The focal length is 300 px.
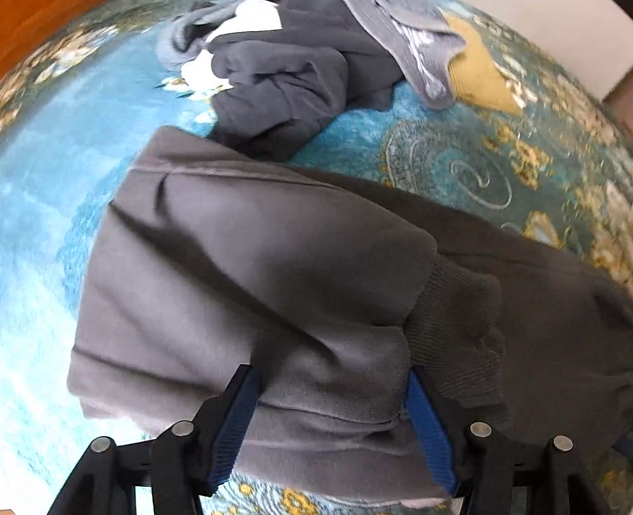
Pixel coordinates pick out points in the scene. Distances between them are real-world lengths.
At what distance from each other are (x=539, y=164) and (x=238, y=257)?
0.404m

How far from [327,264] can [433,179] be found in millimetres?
184

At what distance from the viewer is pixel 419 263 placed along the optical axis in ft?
0.419

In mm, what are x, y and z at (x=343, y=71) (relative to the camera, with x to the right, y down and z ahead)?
(20, -151, 207)

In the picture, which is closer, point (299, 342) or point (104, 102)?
point (299, 342)

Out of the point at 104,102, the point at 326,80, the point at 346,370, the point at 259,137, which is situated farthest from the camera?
the point at 104,102

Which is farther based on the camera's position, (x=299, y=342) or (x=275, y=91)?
(x=275, y=91)

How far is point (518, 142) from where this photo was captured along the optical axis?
321 millimetres

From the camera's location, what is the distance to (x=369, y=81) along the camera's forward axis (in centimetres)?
26.2

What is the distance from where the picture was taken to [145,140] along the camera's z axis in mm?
242

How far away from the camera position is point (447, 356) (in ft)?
0.429

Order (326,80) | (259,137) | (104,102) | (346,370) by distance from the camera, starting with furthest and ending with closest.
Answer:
(104,102) → (259,137) → (326,80) → (346,370)

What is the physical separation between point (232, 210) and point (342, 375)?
0.286 ft

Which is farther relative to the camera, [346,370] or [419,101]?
[419,101]

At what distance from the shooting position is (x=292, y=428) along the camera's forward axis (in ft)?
0.357

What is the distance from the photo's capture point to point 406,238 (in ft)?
0.429

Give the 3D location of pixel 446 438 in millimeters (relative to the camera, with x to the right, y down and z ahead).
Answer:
(35, 48, 64)

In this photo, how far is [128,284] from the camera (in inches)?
4.81

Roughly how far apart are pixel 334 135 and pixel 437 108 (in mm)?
134

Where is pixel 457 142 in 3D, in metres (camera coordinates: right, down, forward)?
(0.155, -0.133, 0.292)

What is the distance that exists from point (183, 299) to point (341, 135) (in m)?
0.213

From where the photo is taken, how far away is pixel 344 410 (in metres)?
0.103

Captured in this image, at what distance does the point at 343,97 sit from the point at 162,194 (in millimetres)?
142
